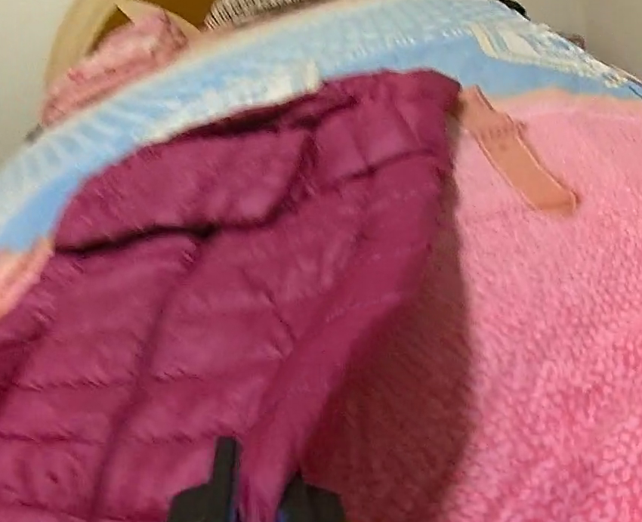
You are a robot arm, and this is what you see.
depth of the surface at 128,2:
163.0 centimeters
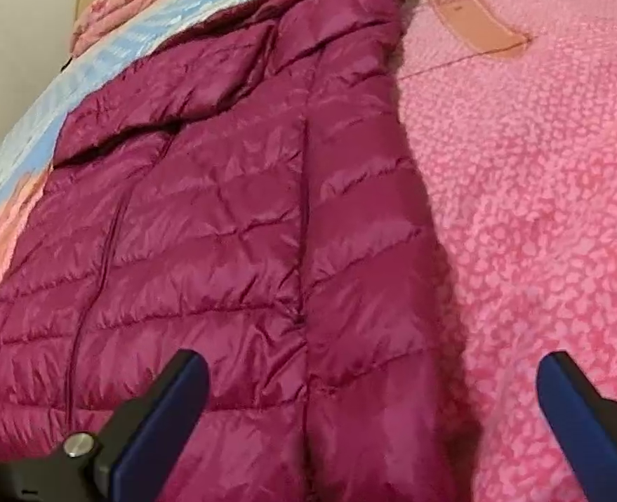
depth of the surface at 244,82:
34.3 centimeters
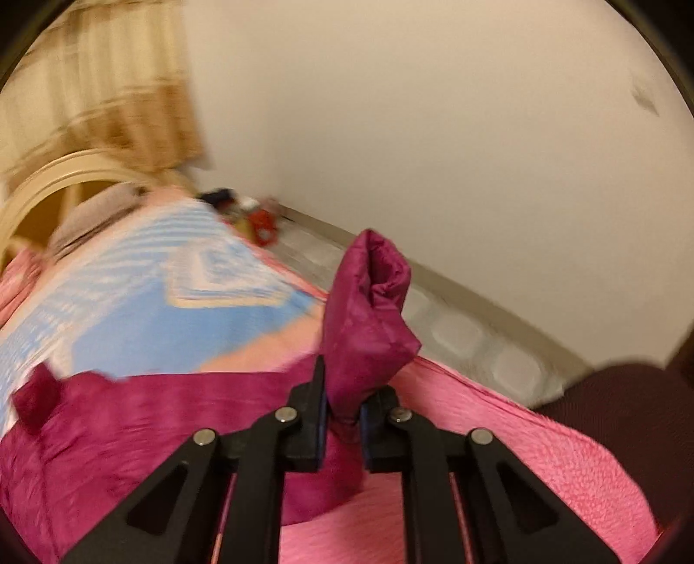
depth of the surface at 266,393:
23.4 centimeters
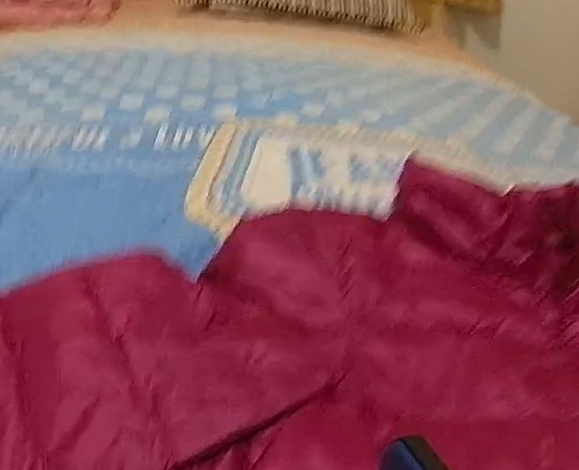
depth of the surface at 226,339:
23.6 centimeters
